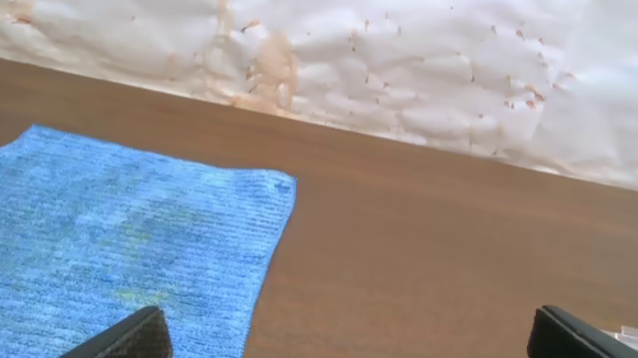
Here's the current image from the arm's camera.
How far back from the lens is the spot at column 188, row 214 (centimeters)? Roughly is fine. 39 cm
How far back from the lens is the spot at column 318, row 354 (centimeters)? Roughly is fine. 29 cm
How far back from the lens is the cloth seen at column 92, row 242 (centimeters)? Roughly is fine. 34 cm
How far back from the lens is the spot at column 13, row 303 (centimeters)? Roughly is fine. 28 cm
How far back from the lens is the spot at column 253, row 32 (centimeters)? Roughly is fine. 58 cm
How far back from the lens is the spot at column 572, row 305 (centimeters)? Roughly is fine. 37 cm
